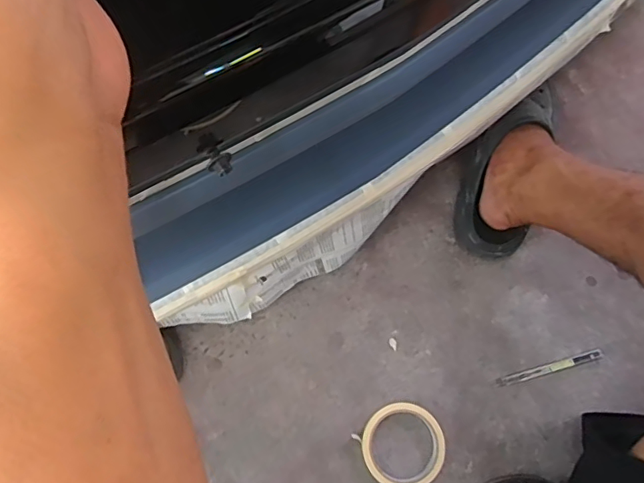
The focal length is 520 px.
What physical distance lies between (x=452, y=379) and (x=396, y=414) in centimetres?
8.4

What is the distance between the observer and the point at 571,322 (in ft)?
2.182

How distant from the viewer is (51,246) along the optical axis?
8.6 cm

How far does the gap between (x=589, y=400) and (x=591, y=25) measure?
441 millimetres

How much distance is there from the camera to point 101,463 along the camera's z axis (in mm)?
115

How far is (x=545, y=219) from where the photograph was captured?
1.941ft

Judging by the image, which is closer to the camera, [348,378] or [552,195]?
[552,195]

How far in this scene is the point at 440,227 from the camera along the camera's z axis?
0.701m

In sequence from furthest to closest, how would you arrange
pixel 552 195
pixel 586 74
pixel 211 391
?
1. pixel 586 74
2. pixel 211 391
3. pixel 552 195

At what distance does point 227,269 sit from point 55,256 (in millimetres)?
392

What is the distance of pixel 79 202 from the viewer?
8.8cm

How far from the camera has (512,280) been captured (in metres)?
0.679

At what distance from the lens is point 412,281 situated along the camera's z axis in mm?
681

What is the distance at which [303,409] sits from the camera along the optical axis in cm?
64.1

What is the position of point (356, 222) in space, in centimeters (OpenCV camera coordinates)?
(3.6, -2.0, 55.3)

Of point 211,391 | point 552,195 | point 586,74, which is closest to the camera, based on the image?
point 552,195

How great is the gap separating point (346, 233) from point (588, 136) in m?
0.416

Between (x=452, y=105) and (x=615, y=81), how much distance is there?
40.6 centimetres

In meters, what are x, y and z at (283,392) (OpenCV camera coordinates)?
(-0.048, 0.187, 0.648)

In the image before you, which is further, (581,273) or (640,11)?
(640,11)

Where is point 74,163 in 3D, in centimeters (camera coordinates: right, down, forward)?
(-3.9, -1.2, 8.5)

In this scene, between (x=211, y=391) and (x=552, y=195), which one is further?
(x=211, y=391)

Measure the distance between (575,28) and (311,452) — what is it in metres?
0.555
